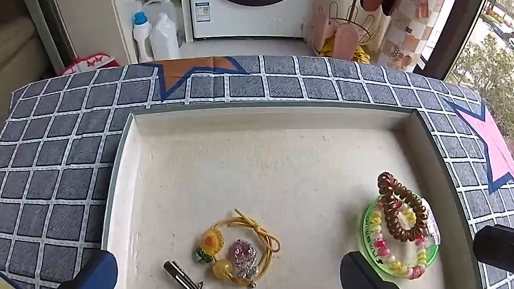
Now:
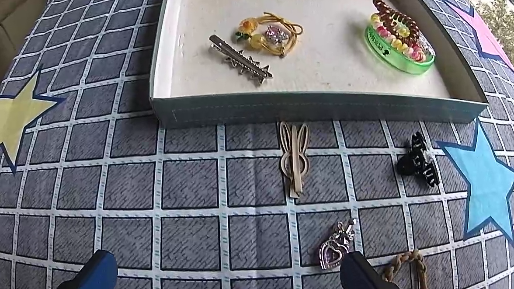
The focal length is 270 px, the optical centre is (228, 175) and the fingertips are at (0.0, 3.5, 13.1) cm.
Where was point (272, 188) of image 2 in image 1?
out of view
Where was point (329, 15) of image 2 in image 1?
[319, 195]
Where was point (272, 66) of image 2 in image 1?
out of view
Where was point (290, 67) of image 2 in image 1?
out of view
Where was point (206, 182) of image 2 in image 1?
out of view
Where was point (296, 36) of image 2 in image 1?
[272, 254]
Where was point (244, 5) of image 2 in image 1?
[214, 180]
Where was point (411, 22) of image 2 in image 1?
[419, 201]
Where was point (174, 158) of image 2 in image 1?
out of view
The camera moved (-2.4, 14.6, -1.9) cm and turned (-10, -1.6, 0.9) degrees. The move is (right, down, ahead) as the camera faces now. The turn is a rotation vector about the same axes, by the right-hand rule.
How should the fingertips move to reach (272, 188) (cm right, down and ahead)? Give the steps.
Same point in image 1: out of view, so can't triangulate
Depth ≈ 17.3 cm
Right of the camera = (x − centre x) × depth ÷ focal length = (272 − 228) × 17.3 ÷ 270 = 2.8 cm
Down from the camera = (y − centre y) × depth ÷ focal length = (188 − 175) × 17.3 ÷ 270 = 0.8 cm
From the fingertips = (right, down, depth) − fingertips = (2.8, 0.8, 17.3) − (0.0, 3.5, 13.1) = (2.8, -2.7, 4.2) cm
If I closed now, would that point be between the fingertips? no
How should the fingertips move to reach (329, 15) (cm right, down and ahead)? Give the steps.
Same point in image 1: (319, 195)
Lens distortion: too large to triangulate
Depth ≈ 23.3 cm
Right of the camera ≈ 10.6 cm
Down from the camera ≈ -16.7 cm
From the fingertips = (right, down, depth) − fingertips = (10.6, -16.7, 23.3) − (0.0, 3.5, 13.1) = (10.6, -20.2, 10.2) cm
If I closed now, would that point be between the fingertips? no
